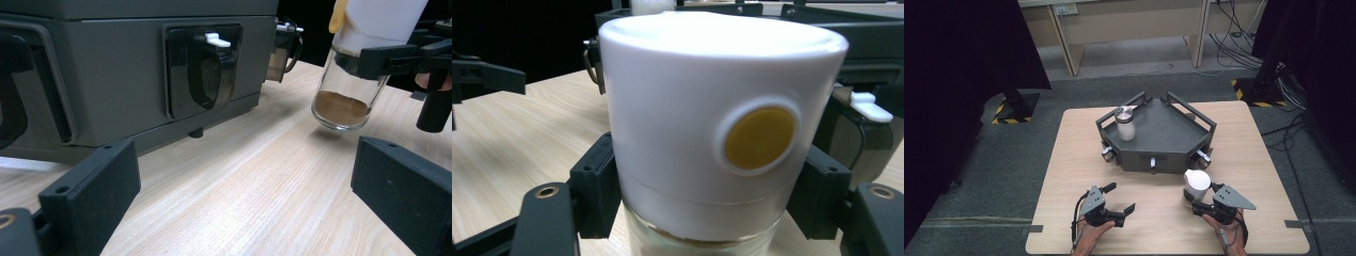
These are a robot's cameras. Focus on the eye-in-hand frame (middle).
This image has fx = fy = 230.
Query: Can you tell if the cap at (x=703, y=107) is closer to the camera than the spot at pixel (x=508, y=142)? Yes or no?
Result: yes
Query: How far is the spot at pixel (x=554, y=118) from where the picture was taken, in m?
Result: 0.336
Query: For this image, determine the depth of the spot at pixel (x=627, y=244). Answer in m.
Result: 0.164
Query: How far back from the lens is the spot at pixel (x=862, y=24), in m?
Result: 0.137
